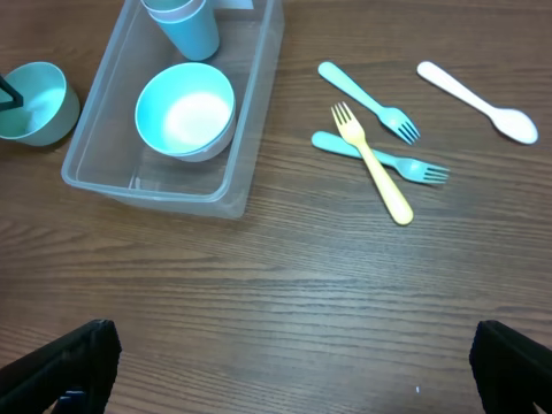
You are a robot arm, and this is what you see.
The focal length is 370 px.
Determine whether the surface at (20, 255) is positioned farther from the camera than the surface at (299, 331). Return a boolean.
True
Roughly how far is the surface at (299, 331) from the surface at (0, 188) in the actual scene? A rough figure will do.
About 18 inches
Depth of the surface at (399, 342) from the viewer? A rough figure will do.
About 14 inches
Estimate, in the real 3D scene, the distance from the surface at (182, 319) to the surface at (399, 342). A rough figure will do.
About 9 inches
